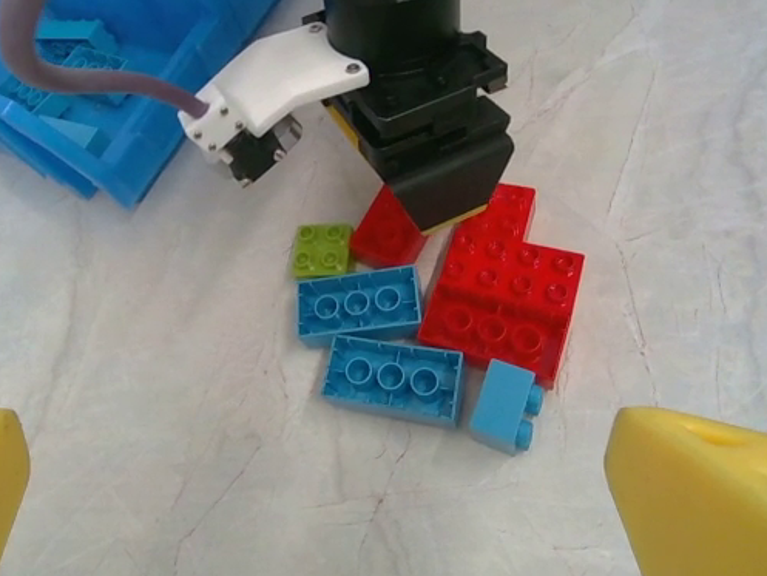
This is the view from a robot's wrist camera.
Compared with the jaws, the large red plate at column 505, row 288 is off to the right.
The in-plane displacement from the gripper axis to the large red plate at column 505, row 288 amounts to 9.3 cm to the right and 8.8 cm down.
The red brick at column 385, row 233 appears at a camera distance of 32.5 cm.
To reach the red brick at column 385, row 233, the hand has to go right.
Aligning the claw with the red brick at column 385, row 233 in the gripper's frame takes 4.0 cm to the right and 8.1 cm down.
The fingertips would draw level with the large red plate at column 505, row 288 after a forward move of 17.6 cm.
